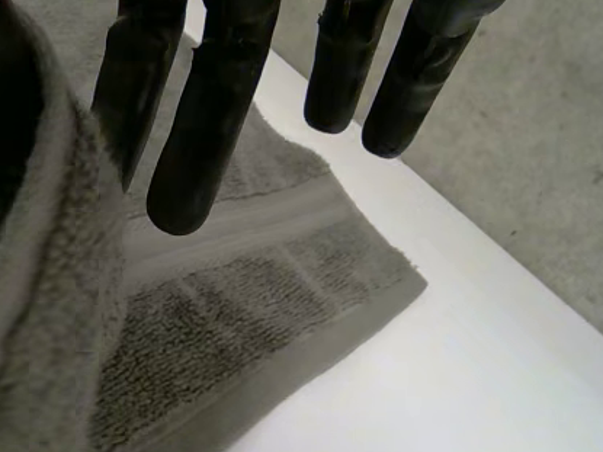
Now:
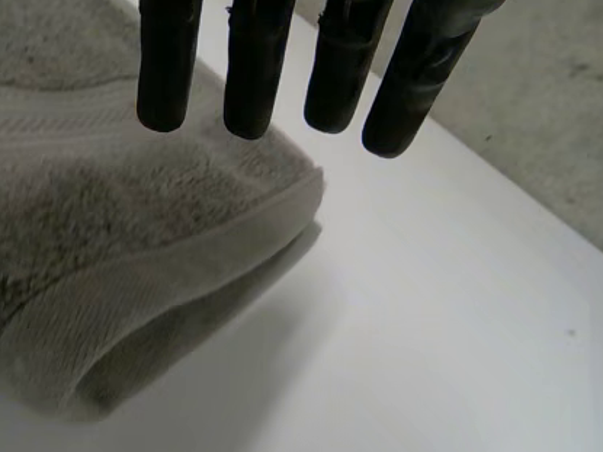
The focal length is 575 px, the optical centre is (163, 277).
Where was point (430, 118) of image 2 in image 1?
[456, 209]
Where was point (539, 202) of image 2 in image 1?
[560, 298]
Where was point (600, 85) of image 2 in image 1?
out of view
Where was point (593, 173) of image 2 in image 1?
out of view
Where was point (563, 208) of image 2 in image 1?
[583, 305]
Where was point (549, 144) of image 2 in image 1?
[572, 244]
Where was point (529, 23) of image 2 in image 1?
[555, 131]
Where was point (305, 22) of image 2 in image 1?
hidden
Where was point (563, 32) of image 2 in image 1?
[587, 142]
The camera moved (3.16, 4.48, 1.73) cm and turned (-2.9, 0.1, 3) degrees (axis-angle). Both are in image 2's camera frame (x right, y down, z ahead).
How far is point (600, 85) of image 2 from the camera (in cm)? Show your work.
In image 1: out of view, so can't triangulate
Depth by eye ≈ 50.6 cm
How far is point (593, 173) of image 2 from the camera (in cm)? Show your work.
In image 1: out of view, so can't triangulate
Depth by eye ≈ 53.0 cm
